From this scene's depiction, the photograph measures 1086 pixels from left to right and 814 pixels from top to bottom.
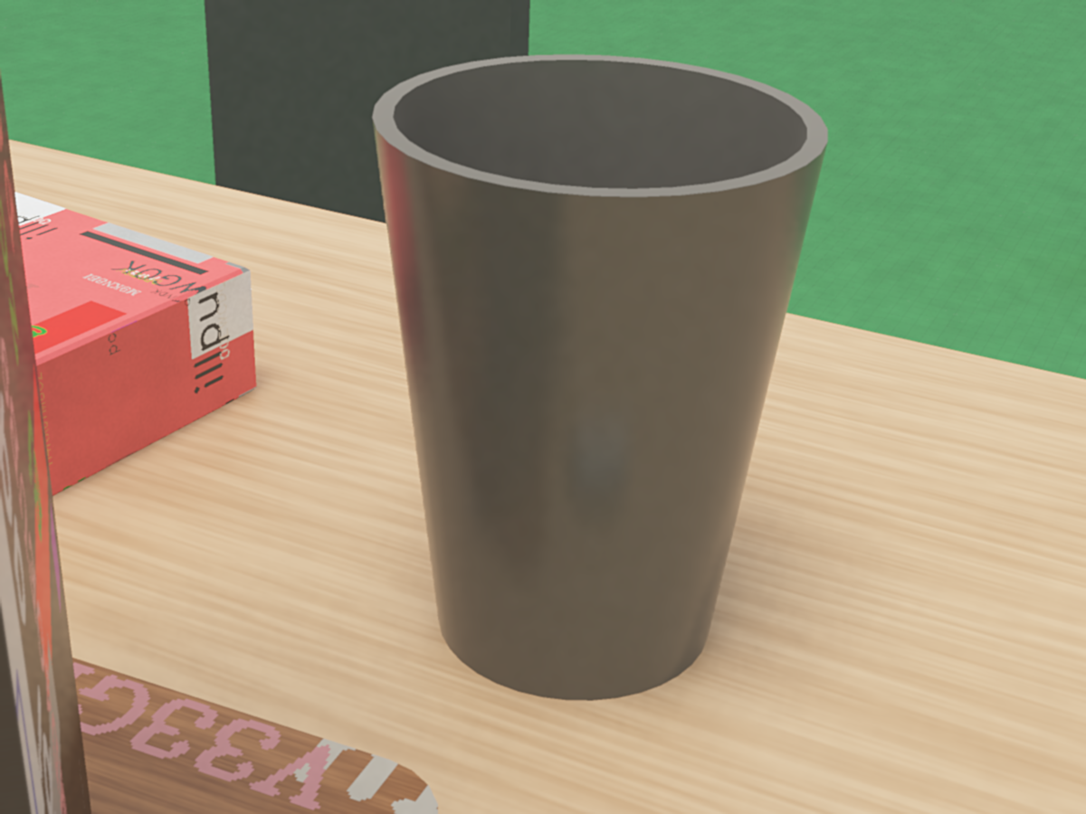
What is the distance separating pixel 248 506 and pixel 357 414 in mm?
43

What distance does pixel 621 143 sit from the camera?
27.5cm

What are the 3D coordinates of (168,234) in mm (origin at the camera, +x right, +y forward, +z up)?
(-100, 435, 46)

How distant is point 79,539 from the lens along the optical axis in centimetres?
30.2

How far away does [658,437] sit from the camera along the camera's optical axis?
0.237 meters

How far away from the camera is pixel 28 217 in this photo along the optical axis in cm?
36.4

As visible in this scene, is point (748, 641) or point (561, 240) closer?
point (561, 240)

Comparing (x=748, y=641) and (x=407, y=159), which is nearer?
(x=407, y=159)

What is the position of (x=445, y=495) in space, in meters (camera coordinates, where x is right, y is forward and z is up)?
(-0.015, 0.255, -0.014)

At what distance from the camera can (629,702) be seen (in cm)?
26.5

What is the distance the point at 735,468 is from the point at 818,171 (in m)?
0.048

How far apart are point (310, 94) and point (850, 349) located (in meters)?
2.186

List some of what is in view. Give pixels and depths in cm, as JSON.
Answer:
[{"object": "cup", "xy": [588, 346], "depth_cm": 22.7}]

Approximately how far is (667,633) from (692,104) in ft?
0.285

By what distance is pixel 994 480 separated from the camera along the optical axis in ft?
1.094

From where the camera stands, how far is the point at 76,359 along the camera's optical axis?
0.309 m

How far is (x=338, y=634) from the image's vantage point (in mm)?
278

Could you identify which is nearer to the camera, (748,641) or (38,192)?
(748,641)
